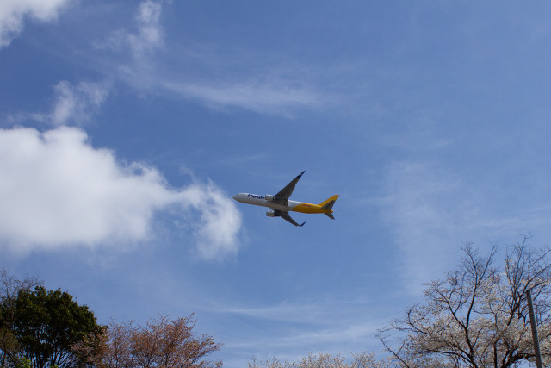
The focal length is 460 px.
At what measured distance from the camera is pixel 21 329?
44531 mm

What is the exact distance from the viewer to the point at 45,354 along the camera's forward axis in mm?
44906

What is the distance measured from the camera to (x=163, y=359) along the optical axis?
1193 inches

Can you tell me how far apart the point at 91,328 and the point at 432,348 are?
35.2 meters

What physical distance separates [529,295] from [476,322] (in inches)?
392

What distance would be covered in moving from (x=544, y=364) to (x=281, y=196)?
1147 inches

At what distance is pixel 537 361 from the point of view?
18016mm

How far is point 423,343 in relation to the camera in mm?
27219

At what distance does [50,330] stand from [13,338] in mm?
5355

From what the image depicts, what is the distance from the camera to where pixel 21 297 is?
148 ft

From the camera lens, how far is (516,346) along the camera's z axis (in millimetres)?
24453

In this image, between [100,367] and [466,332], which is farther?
[100,367]

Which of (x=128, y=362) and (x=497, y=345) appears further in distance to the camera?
(x=128, y=362)

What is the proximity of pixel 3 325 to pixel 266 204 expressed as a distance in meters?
27.9

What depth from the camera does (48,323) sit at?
150 ft

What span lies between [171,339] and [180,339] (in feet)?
2.05

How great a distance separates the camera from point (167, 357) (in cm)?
3025

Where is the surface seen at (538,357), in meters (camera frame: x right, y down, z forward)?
(10.20, 6.71, 17.98)

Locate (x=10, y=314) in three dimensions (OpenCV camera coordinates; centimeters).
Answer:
(-2503, 1229, 4384)

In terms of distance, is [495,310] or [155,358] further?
[155,358]

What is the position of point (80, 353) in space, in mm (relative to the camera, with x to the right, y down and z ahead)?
(-16700, 14525, 39719)
